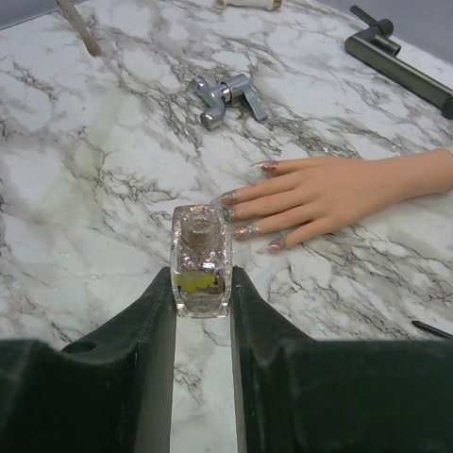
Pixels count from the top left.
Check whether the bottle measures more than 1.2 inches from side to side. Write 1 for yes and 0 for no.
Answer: 0
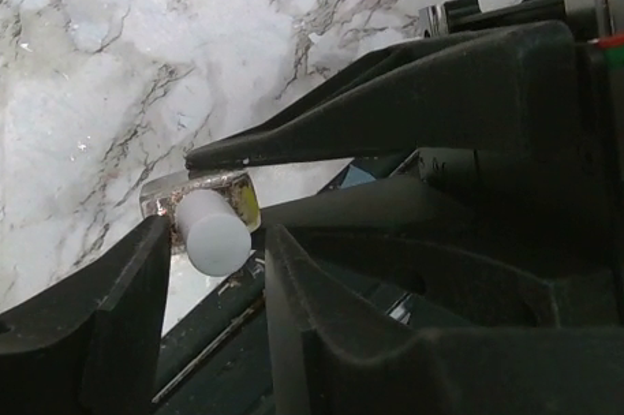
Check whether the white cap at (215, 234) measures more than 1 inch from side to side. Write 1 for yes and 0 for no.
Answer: 0
